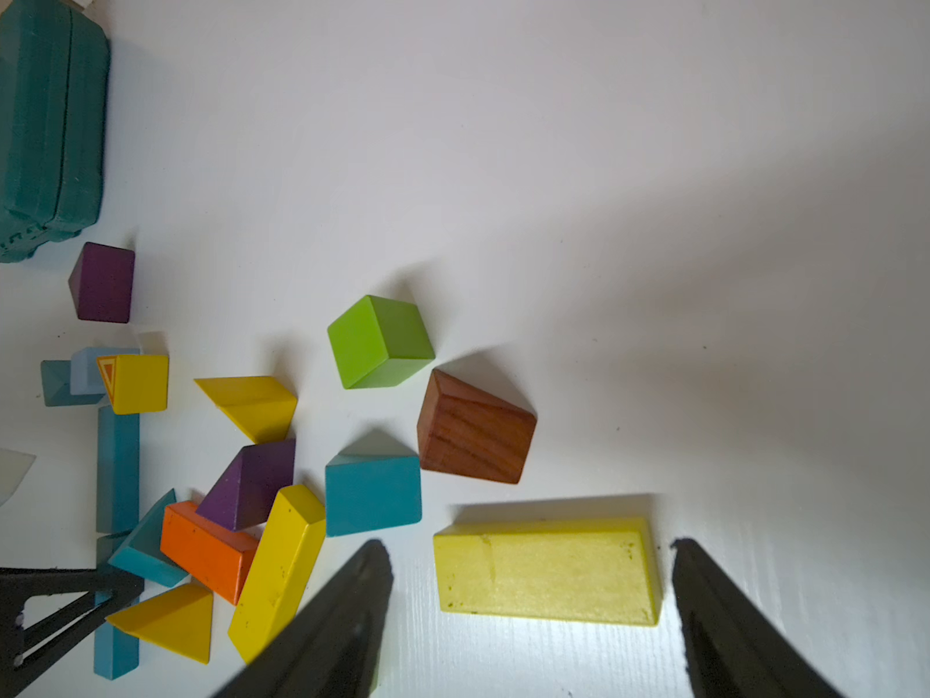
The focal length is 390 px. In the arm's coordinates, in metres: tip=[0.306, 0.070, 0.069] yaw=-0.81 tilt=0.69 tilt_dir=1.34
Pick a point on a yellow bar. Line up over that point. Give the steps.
Yellow bar: pixel (560, 570)
Where the gripper would land: (592, 498)
Offset right in the picture ≈ -0.009 m
Offset up in the picture ≈ -0.021 m
Picture right, in the arm's axes = (cos(yaw), sin(yaw)) = (cos(-0.81), sin(-0.81)) = (0.689, -0.724)
Picture up, in the arm's axes = (-sin(yaw), cos(yaw)) = (0.724, 0.689)
Move = offset right · picture right + offset up · picture up = -0.009 · (0.689, -0.724) + (-0.021) · (0.724, 0.689) = (-0.021, -0.008) m
New position = tip + move = (0.306, 0.070) + (-0.021, -0.008) = (0.285, 0.062) m
Length of the move = √((-0.021)² + (-0.008)²) = 0.022 m
Lined up already (within 0.02 m)? 0.022 ≥ 0.02, so no
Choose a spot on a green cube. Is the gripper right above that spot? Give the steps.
Green cube: pixel (378, 338)
Where the gripper would land: (592, 498)
Offset right in the picture ≈ -0.084 m
Offset up in the picture ≈ 0.058 m
Picture right, in the arm's axes = (cos(yaw), sin(yaw)) = (cos(-0.81), sin(-0.81)) = (0.689, -0.724)
Picture up, in the arm's axes = (-sin(yaw), cos(yaw)) = (0.724, 0.689)
Move = offset right · picture right + offset up · picture up = -0.084 · (0.689, -0.724) + 0.058 · (0.724, 0.689) = (-0.016, 0.101) m
New position = tip + move = (0.306, 0.070) + (-0.016, 0.101) = (0.290, 0.171) m
Length of the move = √((-0.016)² + 0.101²) = 0.102 m
Lined up (within 0.02 m)? 0.102 ≥ 0.02, so no
